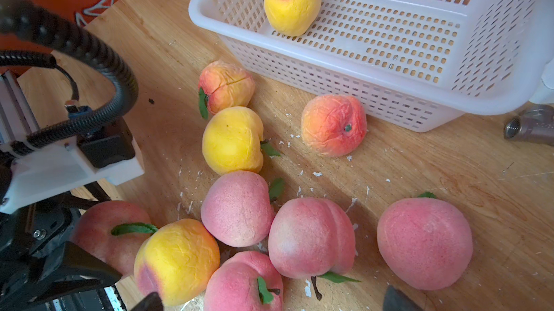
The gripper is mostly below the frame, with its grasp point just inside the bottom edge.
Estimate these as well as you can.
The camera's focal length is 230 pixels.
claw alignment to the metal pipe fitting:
Right 27.7 centimetres; up 1.9 centimetres.
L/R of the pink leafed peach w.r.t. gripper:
Left.
